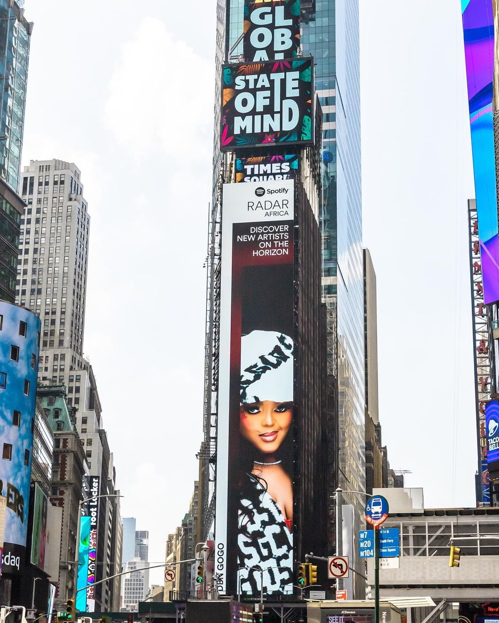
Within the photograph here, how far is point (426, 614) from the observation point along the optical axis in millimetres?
72312

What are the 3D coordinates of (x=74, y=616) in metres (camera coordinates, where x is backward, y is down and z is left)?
(-49.31, 15.05, 8.63)

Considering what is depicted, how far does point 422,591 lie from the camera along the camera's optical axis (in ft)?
205

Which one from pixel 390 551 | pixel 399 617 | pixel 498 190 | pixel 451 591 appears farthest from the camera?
pixel 498 190

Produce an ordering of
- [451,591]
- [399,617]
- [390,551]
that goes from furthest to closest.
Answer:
1. [451,591]
2. [399,617]
3. [390,551]

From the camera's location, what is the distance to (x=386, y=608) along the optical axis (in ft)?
143

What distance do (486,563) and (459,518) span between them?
340cm

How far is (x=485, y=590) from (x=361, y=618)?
806 inches

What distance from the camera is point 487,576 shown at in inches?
2443

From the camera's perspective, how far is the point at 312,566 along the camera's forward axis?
52938 mm

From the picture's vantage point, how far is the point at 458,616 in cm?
7044

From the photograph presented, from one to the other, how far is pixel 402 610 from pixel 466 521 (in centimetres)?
1088

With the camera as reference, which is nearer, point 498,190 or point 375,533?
point 375,533

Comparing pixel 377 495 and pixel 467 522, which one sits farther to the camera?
pixel 467 522

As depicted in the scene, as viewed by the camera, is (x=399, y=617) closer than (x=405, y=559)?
Yes

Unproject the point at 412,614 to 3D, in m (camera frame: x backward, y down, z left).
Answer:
(-69.88, 21.19, -11.36)

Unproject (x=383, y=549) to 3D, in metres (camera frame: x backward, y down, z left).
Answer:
(-37.22, 8.87, -4.99)

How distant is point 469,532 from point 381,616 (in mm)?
22453

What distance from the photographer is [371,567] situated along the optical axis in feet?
215

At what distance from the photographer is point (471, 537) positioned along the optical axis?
63906 millimetres

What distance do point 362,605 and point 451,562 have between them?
458cm

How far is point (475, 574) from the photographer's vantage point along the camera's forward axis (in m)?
62.3

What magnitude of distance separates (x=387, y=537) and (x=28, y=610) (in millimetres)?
50262
